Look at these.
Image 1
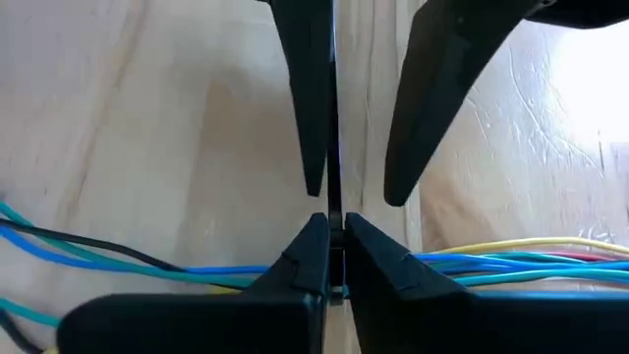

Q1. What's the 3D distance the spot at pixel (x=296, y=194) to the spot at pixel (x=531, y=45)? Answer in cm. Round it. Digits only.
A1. 14

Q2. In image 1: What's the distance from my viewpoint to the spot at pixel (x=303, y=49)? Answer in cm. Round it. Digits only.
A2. 8

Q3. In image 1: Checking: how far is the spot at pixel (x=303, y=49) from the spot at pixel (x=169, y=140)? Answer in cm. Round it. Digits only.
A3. 8

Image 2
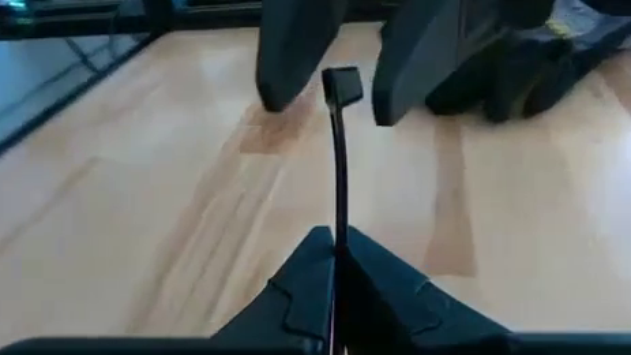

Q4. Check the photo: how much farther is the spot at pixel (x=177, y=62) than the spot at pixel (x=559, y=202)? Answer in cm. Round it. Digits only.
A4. 20

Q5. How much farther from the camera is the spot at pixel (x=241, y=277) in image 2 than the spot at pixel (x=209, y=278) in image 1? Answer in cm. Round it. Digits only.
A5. 7

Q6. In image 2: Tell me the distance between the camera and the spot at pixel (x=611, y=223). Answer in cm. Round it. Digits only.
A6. 18

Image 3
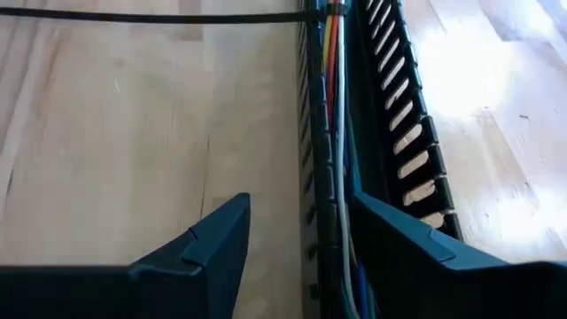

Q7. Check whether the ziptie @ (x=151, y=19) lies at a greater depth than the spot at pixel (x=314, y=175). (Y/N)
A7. Y

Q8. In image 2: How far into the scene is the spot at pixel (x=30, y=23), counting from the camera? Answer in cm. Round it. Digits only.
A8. 54

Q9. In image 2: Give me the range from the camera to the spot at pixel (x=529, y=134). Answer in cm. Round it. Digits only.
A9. 24

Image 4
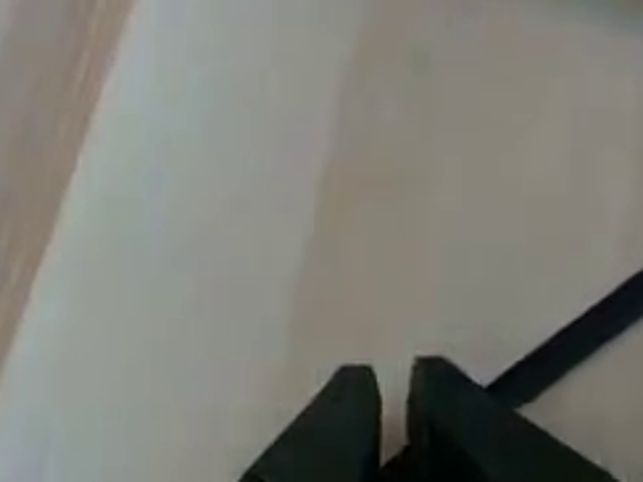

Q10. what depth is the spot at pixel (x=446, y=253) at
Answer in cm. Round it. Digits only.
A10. 13

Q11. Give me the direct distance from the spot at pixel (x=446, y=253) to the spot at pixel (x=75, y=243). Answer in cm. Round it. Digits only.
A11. 7

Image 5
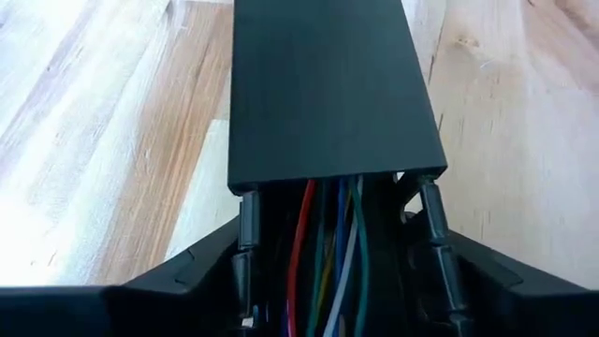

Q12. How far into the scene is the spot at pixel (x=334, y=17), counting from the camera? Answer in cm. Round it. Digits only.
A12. 9

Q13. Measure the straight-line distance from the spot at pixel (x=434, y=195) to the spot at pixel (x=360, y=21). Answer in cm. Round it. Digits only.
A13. 6

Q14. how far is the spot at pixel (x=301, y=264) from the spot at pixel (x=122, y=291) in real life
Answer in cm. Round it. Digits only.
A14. 6

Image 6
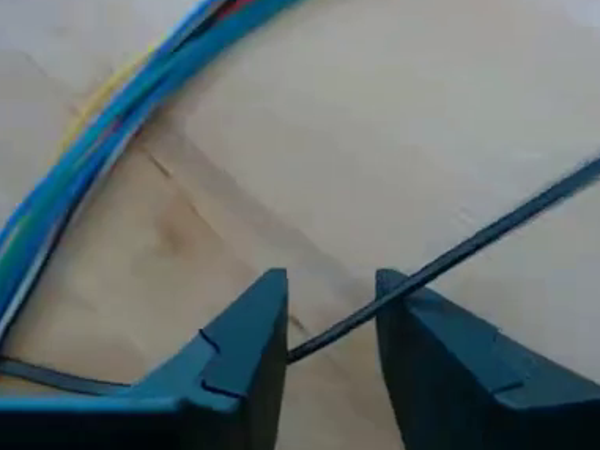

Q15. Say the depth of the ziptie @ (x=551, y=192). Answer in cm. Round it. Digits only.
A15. 11

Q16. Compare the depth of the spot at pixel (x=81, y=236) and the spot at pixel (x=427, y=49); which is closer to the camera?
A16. spot at pixel (x=427, y=49)

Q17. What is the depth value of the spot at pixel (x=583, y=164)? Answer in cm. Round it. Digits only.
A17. 11

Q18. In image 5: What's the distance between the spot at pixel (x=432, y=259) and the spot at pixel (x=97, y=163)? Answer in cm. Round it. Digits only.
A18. 17

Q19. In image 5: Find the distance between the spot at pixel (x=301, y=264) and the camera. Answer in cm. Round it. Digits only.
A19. 9

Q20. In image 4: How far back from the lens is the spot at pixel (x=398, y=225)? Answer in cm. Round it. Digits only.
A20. 14

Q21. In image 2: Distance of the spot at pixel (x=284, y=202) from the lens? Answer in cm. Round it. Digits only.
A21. 22

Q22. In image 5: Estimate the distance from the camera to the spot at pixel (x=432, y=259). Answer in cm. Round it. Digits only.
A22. 7

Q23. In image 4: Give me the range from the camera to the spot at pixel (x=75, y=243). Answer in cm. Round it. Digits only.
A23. 16

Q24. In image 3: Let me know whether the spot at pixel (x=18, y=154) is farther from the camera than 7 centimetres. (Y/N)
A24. Y

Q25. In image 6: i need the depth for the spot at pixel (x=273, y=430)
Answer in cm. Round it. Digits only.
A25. 8

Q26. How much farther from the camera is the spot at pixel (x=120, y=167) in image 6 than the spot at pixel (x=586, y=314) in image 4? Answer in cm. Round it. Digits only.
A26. 3

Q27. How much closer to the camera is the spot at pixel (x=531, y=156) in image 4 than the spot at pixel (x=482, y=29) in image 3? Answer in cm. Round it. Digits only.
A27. 9

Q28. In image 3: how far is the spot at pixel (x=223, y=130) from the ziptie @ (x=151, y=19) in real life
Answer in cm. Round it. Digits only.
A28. 10

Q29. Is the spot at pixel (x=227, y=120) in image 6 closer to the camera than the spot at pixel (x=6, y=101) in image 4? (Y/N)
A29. Y

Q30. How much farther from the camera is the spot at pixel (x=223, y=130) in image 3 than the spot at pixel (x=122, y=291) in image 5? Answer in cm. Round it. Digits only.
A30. 12

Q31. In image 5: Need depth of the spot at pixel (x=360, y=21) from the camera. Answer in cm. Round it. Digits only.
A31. 9

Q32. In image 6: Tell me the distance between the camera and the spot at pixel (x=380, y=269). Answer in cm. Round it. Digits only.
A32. 11

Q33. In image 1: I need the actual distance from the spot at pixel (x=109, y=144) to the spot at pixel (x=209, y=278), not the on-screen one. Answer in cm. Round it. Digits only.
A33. 7

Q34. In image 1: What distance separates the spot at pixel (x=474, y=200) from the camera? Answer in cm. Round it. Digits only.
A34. 13

